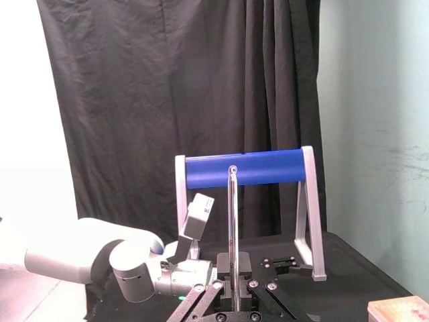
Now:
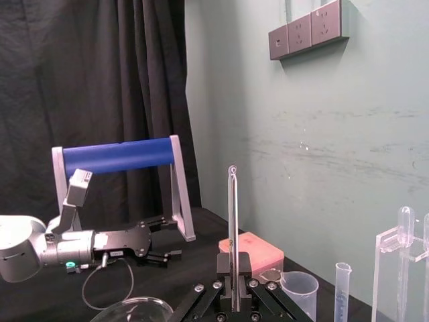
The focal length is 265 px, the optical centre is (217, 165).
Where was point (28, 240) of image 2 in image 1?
[145, 263]
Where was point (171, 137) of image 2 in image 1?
[303, 148]
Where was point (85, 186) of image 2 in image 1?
[205, 219]
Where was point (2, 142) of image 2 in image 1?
[140, 142]
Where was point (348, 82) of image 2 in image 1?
out of view
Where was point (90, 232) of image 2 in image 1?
[207, 264]
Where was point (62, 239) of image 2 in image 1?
[177, 268]
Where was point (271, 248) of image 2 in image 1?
out of view
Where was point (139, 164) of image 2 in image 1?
[264, 179]
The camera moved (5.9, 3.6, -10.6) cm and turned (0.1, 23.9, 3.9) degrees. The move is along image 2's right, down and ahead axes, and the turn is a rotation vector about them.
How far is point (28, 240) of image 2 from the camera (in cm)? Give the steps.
In image 1: (145, 263)
Lens distortion: small
Without the rotation = (145, 263) rotated by (-0.1, -23.9, -3.9) degrees = (11, 297)
Disparity in y = 297 - 240 = 57 px
Pixels from centre = 297 - 165 = 132 px
Depth = (focal length * move down - pixels from centre * move ahead) / disparity = (265 * 3.6 - 132 * (-10.6)) / 57 = (954 - (-1399.2)) / 57 = 2353.2 / 57 = 41.3 cm
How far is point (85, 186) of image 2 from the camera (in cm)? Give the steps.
In image 1: (205, 219)
Lens distortion: small
Without the rotation = (205, 219) rotated by (-0.1, -23.9, -3.9) degrees = (89, 230)
Disparity in y = 230 - 186 = 44 px
Pixels from centre = 230 - 165 = 65 px
Depth = (focal length * move down - pixels from centre * move ahead) / disparity = (265 * 3.6 - 65 * (-10.6)) / 44 = (954 - (-689)) / 44 = 1643 / 44 = 37.3 cm
